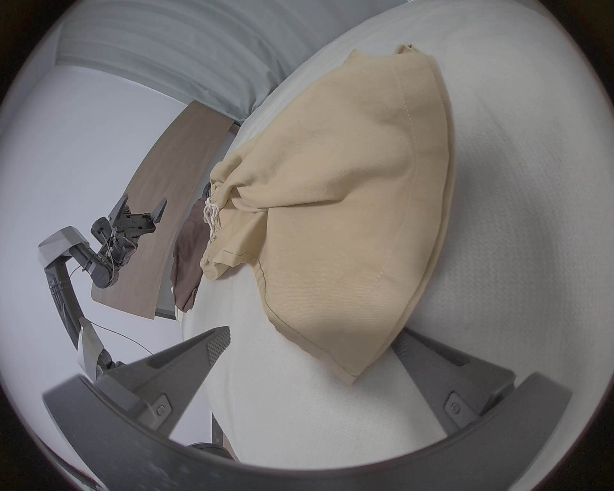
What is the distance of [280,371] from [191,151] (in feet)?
4.25

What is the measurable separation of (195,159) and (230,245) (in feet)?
3.71

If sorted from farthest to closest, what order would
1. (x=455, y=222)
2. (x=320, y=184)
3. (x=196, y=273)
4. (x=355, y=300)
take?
1. (x=196, y=273)
2. (x=320, y=184)
3. (x=355, y=300)
4. (x=455, y=222)

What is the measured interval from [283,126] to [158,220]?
14.91 inches

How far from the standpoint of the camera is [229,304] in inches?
8.22

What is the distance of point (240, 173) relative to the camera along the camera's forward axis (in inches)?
5.89

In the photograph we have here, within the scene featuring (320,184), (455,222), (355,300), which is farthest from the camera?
(320,184)

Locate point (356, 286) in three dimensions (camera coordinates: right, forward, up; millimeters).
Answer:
(27, 88, -22)

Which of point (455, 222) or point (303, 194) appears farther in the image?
point (303, 194)

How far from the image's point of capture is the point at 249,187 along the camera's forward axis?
155 mm

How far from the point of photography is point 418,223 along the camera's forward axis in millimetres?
73

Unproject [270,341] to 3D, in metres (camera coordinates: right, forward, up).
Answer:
(-0.030, 0.125, -0.079)

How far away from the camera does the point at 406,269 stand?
7.2cm

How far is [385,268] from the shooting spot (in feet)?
0.26

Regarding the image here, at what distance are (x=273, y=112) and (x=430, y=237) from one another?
0.57 meters

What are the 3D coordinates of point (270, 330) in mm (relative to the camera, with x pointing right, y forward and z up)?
(-30, 130, -71)

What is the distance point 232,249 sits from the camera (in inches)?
6.43

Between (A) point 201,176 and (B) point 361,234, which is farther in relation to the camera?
(A) point 201,176

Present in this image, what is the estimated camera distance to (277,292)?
0.12m

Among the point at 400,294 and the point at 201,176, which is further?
the point at 201,176

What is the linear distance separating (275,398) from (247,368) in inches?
1.96

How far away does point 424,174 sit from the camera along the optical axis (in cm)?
7.3
